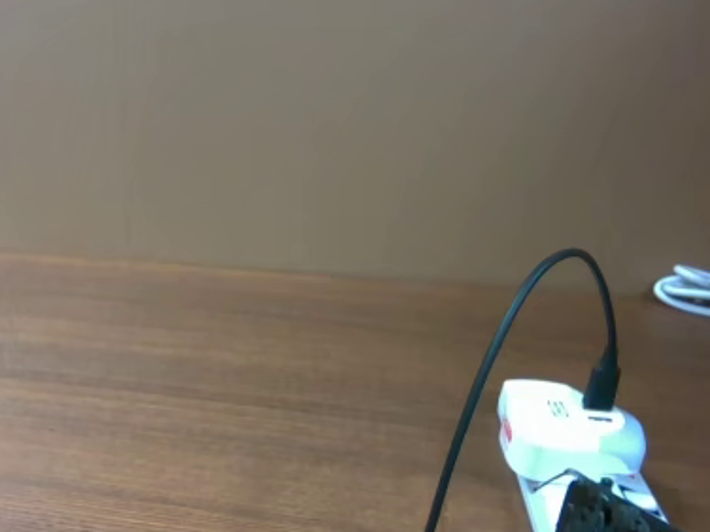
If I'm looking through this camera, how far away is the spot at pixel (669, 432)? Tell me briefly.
The spot at pixel (669, 432) appears at a camera distance of 44.8 centimeters.
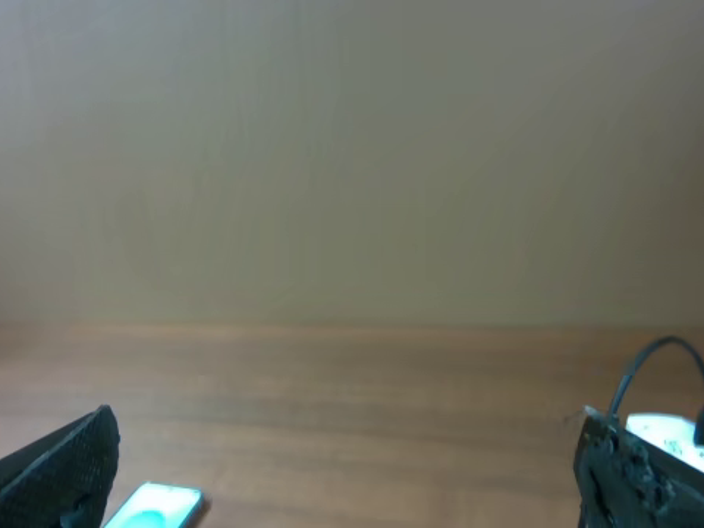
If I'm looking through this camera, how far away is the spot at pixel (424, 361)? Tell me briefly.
The spot at pixel (424, 361) appears at a camera distance of 59.0 centimeters.
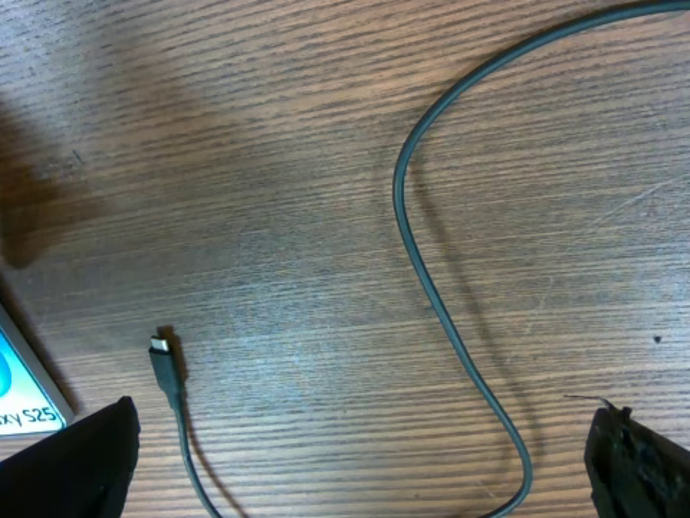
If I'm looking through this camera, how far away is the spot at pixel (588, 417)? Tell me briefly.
The spot at pixel (588, 417) appears at a camera distance of 20.0 centimeters.
